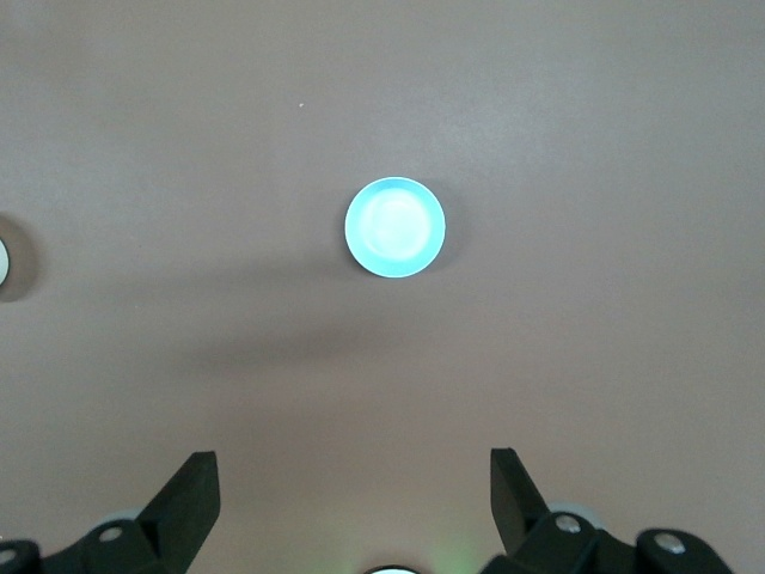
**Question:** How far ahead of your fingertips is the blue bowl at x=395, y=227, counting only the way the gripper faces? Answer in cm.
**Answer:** Close to 43.9 centimeters.

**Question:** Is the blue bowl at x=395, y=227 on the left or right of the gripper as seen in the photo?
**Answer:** Right.

